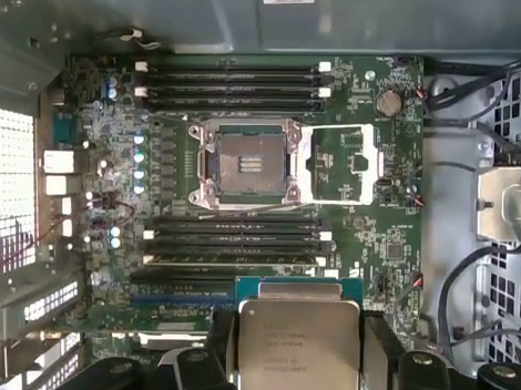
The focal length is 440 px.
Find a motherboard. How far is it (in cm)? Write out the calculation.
Pixel: (231, 167)
Edge pixels: (75, 207), (421, 207)
Span in pixels = 421 - 75 = 346 px
Actual span ~ 28.9 cm
Depth = focal length * actual span / span in pixels = 440 * 28.9 / 346 = 36.8 cm
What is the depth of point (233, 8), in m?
0.269
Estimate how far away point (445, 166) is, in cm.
37.9
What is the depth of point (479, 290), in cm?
38.6
